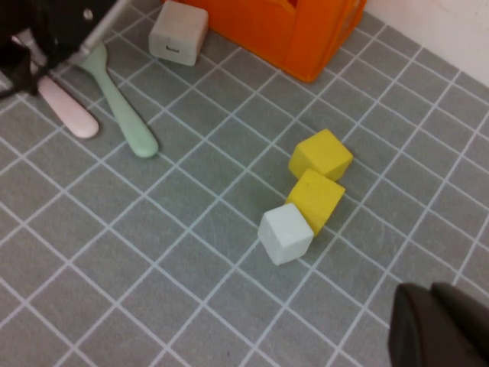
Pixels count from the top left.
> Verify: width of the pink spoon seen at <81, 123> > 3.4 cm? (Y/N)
N
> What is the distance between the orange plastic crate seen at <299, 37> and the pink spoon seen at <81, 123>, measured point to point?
21.9 cm
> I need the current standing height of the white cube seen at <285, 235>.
4.0 cm
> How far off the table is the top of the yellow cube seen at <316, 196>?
3.8 cm
